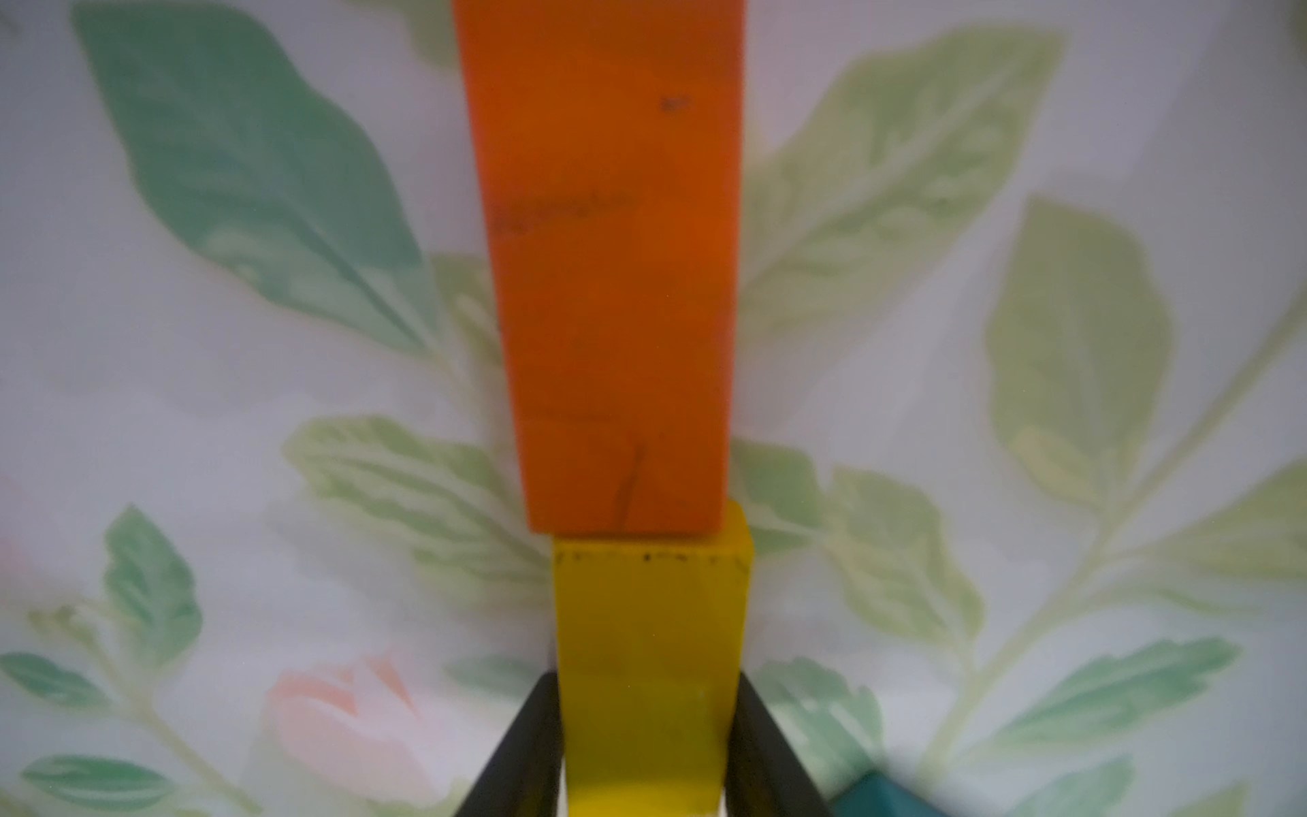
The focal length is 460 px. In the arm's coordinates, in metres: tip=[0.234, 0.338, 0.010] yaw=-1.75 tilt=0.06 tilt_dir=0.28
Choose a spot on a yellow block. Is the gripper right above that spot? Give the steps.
Yellow block: pixel (651, 638)
Going straight down, the gripper lands at: (647, 678)
Gap right in the image ≈ 0.001 m
Gap up in the image ≈ 0.026 m
Image right, in the arm's axes = (cos(yaw), sin(yaw)) = (cos(-1.75), sin(-1.75)) = (-0.178, -0.984)
Image up, in the arm's axes = (-sin(yaw), cos(yaw)) = (0.984, -0.178)
Move = gap right · image right + gap up · image up = 0.001 · (-0.178, -0.984) + 0.026 · (0.984, -0.178) = (0.025, -0.006) m
Target = tip + move = (0.234, 0.338) + (0.025, -0.006) = (0.259, 0.332) m
Length of the move = √(0.025² + (-0.006)²) = 0.026 m
Lined up (within 0.02 m)? 0.026 ≥ 0.02, so no
